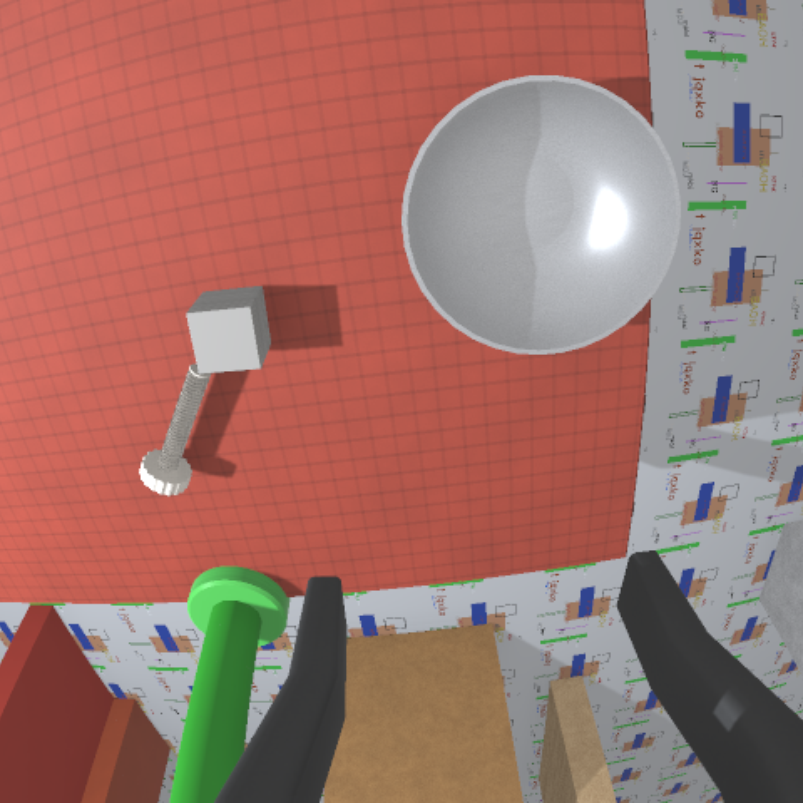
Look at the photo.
How should I move, left or right, to get my gripper in line with the cube?
Options: right | left
left
the bowl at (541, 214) or the bolt closer to fingers
Options: the bowl | the bolt
the bowl
Move the jaws to point at point (581, 146): how far each way?
Options: left by 10.3 centimetres, up by 7.0 centimetres | left by 10.3 centimetres, down by 7.0 centimetres | right by 10.3 centimetres, down by 7.0 centimetres | right by 10.3 centimetres, up by 7.0 centimetres
right by 10.3 centimetres, up by 7.0 centimetres
How far is point (164, 450) from the end effector fingertips?
Options: 22.5 centimetres | 34.8 centimetres
34.8 centimetres
how should the end effector move to reach point (594, 241), relative to itself
Options: left by 11.7 centimetres, up by 1.0 centimetres, forward by 27.7 centimetres | right by 11.7 centimetres, up by 1.0 centimetres, forward by 27.7 centimetres
right by 11.7 centimetres, up by 1.0 centimetres, forward by 27.7 centimetres
If I'm looking through this camera, how far away is the cube?
Options: 36.1 centimetres | 59.4 centimetres
36.1 centimetres
